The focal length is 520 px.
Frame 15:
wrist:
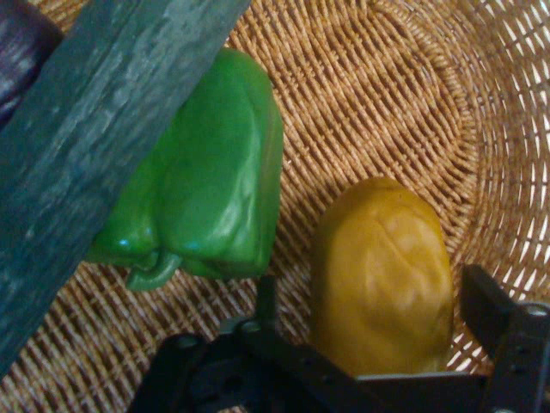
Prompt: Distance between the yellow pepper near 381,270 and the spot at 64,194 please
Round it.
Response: Roughly 10 cm.

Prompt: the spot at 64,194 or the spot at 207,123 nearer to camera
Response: The spot at 64,194.

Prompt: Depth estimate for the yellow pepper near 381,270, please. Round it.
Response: Roughly 17 cm.

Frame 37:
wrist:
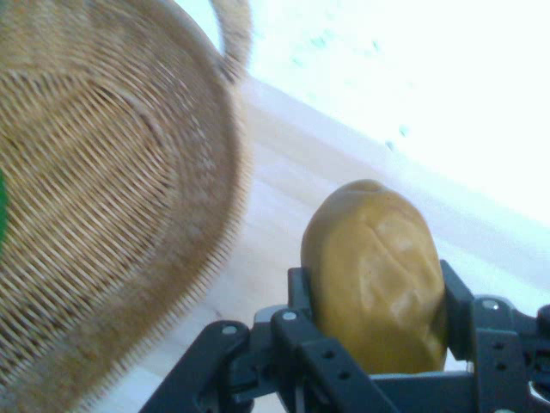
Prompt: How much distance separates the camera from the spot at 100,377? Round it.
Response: Roughly 26 cm.

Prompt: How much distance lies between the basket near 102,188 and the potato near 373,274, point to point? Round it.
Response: Roughly 24 cm.

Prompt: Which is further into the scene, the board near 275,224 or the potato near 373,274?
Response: The board.

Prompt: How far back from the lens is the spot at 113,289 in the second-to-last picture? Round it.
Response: Roughly 22 cm.

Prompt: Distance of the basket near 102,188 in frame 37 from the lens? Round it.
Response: Roughly 34 cm.

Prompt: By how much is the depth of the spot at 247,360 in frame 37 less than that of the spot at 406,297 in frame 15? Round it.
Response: 5 cm.

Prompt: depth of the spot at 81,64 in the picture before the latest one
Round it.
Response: Roughly 14 cm.

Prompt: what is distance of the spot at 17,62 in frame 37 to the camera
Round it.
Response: Roughly 34 cm.

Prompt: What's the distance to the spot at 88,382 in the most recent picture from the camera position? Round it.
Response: Roughly 26 cm.

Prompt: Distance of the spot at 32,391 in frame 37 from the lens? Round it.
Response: Roughly 29 cm.

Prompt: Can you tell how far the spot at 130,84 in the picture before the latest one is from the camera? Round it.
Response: Roughly 14 cm.

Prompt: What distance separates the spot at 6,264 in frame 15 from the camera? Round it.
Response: Roughly 13 cm.

